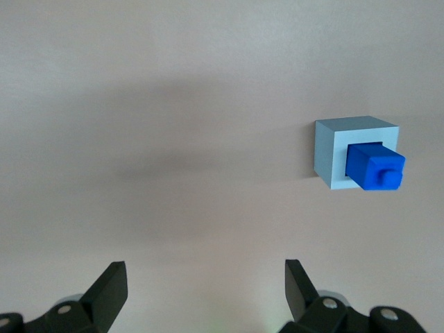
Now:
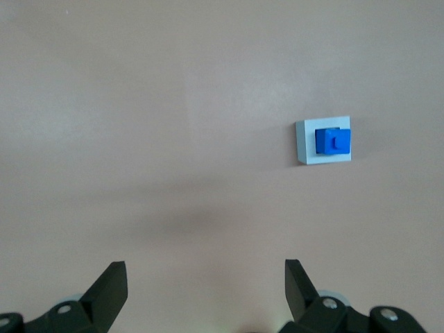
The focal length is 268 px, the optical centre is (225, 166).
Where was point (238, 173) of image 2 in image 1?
[236, 185]
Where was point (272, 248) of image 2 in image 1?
[275, 266]
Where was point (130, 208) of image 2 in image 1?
[99, 225]
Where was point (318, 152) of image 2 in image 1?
[347, 175]
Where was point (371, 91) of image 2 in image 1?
[426, 80]
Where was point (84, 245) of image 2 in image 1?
[47, 265]
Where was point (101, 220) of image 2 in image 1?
[64, 238]
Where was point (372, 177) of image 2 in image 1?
[404, 190]
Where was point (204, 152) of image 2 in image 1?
[191, 160]
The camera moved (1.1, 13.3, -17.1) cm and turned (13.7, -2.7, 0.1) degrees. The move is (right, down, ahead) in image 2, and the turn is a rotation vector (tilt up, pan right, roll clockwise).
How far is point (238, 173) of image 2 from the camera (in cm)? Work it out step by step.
In image 1: (236, 185)
Lens distortion: small
With the camera's turn undone = (236, 185) rotated by (-13.7, 2.7, -0.1) degrees = (250, 252)
Parallax in y = 252 - 173 = 79 px
Pixels from centre = 252 - 166 = 86 px
Depth = (focal length × move down - pixels from centre × move ahead) / parallax = (268 × 13.3 - 86 × (-17.1)) / 79 = (3564.4 - (-1470.6)) / 79 = 5035 / 79 = 63.7 cm
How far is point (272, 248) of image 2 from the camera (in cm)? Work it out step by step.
In image 1: (275, 266)
Lens distortion: small
With the camera's turn undone = (275, 266) rotated by (-13.7, 2.7, -0.1) degrees = (296, 349)
Parallax in y = 349 - 248 = 101 px
Pixels from centre = 349 - 166 = 183 px
Depth = (focal length × move down - pixels from centre × move ahead) / parallax = (268 × 13.3 - 183 × (-17.1)) / 101 = (3564.4 - (-3129.3)) / 101 = 6693.7 / 101 = 66.3 cm
